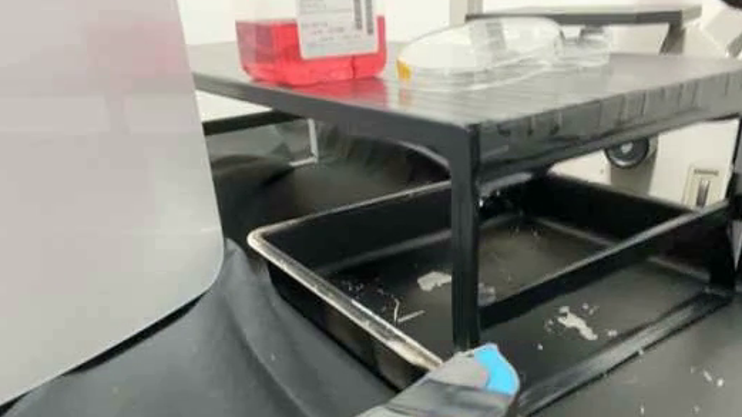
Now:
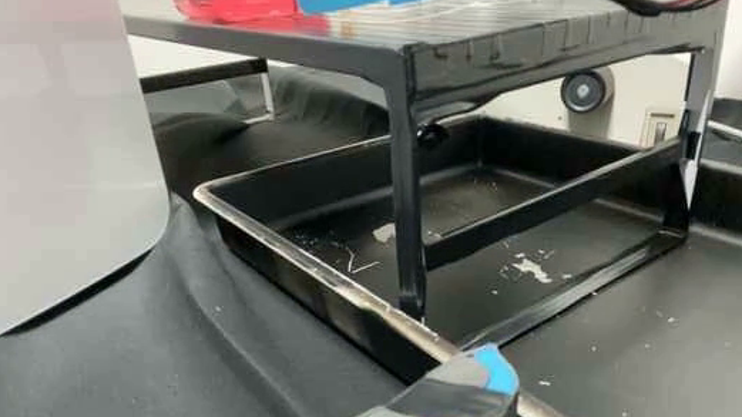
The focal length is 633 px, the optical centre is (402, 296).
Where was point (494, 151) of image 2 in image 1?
[536, 202]
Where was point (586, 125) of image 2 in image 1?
[628, 180]
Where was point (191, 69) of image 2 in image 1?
[244, 115]
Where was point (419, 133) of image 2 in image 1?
[481, 202]
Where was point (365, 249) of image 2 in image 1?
[409, 297]
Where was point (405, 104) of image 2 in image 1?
[469, 177]
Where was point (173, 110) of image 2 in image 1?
[222, 151]
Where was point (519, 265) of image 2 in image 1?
[563, 320]
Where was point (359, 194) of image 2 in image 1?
[403, 241]
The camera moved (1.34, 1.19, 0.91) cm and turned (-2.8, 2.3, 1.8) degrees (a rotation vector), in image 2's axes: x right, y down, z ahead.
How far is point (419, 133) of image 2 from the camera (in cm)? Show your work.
Match in image 1: (481, 202)
Lens distortion: small
With the camera's turn undone = (481, 202) rotated by (2.8, -2.3, -1.8) degrees = (452, 169)
Disparity in y = 169 - 133 = 36 px
Pixels from centre = 169 - 296 = -127 px
Depth = (focal length × move down - pixels from centre × move ahead) / disparity = (633 × 1.19 - (-127) × 0.91) / 36 = (753.27 - (-115.57)) / 36 = 868.84 / 36 = 24.1 cm
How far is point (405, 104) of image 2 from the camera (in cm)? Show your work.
Match in image 1: (469, 177)
Lens distortion: small
With the camera's turn undone = (469, 177) rotated by (2.8, -2.3, -1.8) degrees = (440, 143)
Disparity in y = 143 - 104 = 39 px
Pixels from centre = 143 - 296 = -153 px
Depth = (focal length × move down - pixels from centre × move ahead) / disparity = (633 × 1.19 - (-153) × 0.91) / 39 = (753.27 - (-139.23)) / 39 = 892.5 / 39 = 22.9 cm
